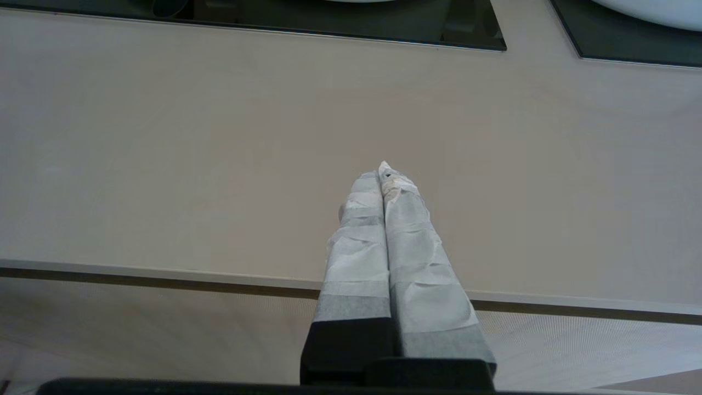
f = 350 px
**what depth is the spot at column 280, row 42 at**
around 36.0 cm

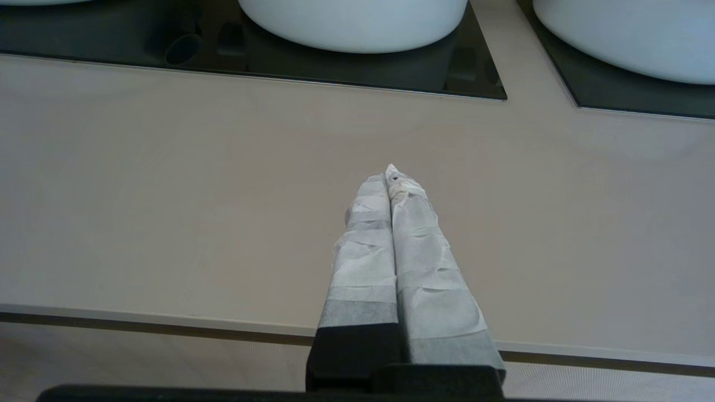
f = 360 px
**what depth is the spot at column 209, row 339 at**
around 22.2 cm

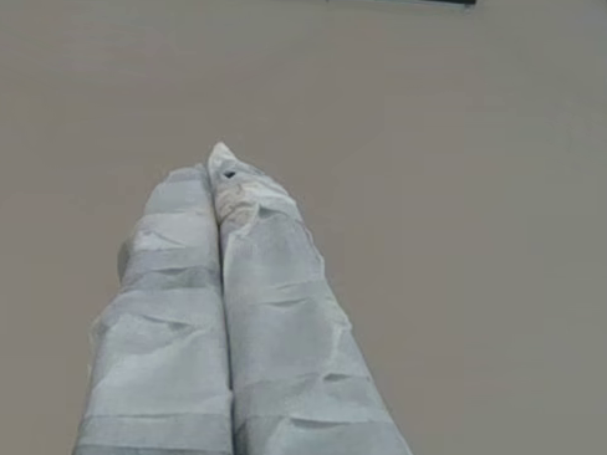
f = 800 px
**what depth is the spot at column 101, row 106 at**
around 32.2 cm

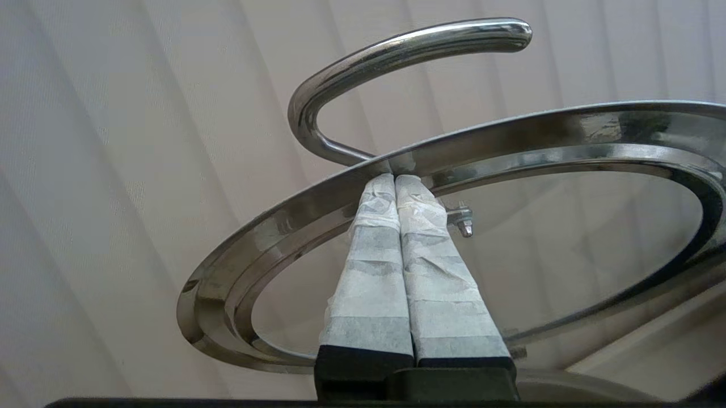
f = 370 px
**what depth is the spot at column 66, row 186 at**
around 30.6 cm

